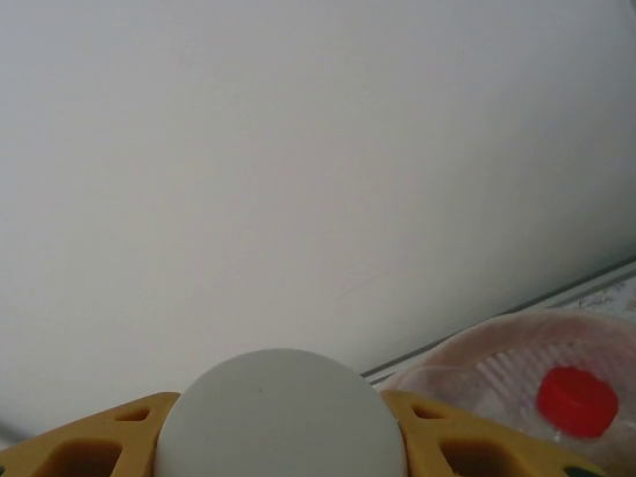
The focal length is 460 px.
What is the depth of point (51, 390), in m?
0.867
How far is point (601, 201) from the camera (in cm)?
50.8
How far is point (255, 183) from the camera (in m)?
0.531
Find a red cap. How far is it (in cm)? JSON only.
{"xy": [577, 400], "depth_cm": 21.4}
